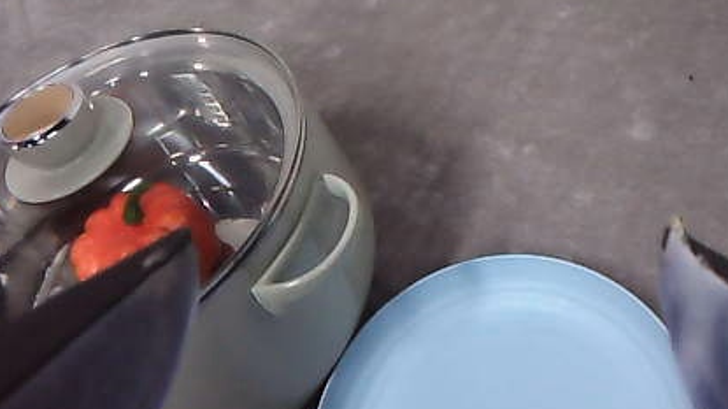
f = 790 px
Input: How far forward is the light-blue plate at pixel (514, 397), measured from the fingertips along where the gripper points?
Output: 22.3 centimetres
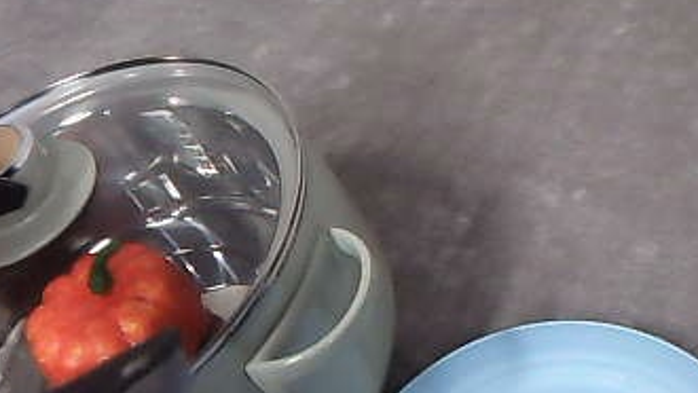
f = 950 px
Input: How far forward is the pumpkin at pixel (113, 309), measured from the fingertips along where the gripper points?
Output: 27.5 centimetres
